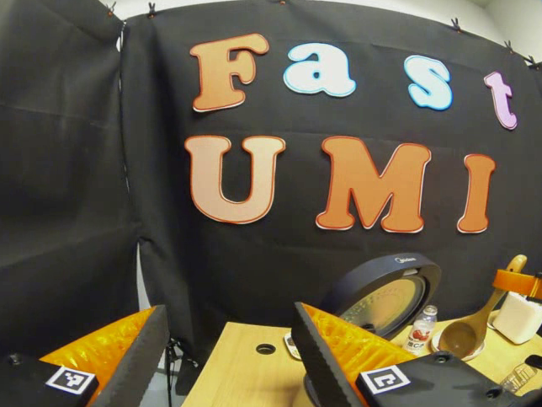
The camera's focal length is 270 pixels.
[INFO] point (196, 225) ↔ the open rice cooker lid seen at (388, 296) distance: 0.702 meters.
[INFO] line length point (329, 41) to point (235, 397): 1.202 meters.
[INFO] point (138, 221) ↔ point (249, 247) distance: 0.422 meters.
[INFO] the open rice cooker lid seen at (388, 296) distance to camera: 0.385 meters.
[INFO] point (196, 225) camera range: 0.913 meters.
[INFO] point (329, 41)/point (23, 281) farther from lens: Point (329, 41).
